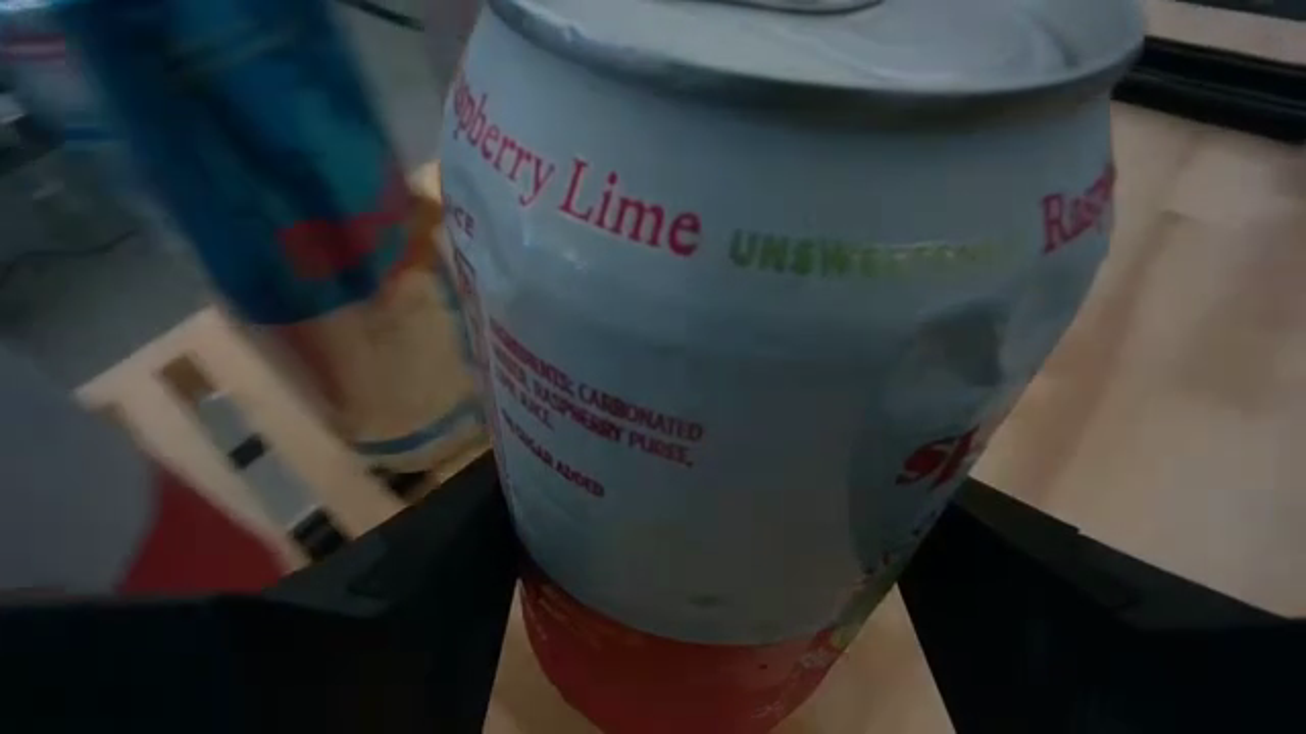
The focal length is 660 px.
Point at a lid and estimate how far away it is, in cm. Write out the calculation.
Location: (886, 49)
Endpoints: (556, 51), (1133, 51)
Apparent size = 1133 - 556 = 577 px
Real size ≈ 4.4 cm
Depth = focal length × real size / apparent size = 660 × 4.4 / 577 = 5.0 cm
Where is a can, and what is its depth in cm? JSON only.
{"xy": [229, 80], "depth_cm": 10.5}
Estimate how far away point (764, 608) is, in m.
0.07
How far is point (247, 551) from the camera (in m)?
0.15
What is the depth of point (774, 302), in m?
0.05
